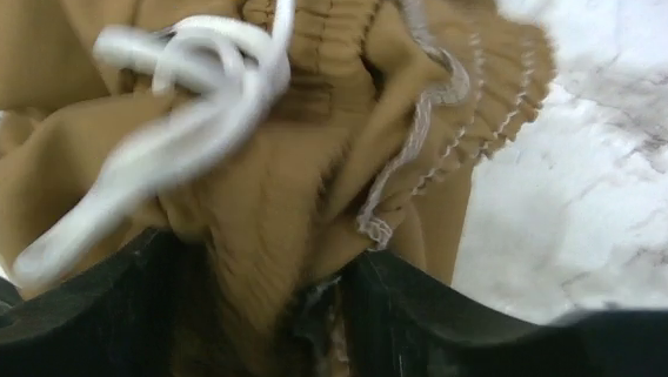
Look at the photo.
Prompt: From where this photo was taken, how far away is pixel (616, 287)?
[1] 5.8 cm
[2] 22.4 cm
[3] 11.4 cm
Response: [2] 22.4 cm

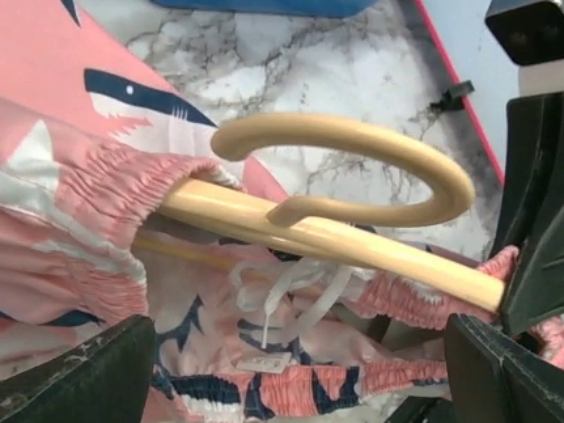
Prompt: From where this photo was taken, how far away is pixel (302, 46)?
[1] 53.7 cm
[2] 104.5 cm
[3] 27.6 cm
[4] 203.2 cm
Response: [1] 53.7 cm

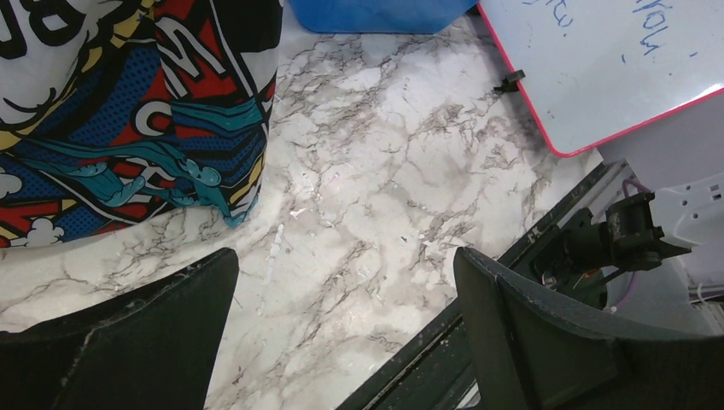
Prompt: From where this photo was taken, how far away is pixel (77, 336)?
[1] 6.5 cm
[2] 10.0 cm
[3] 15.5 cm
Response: [1] 6.5 cm

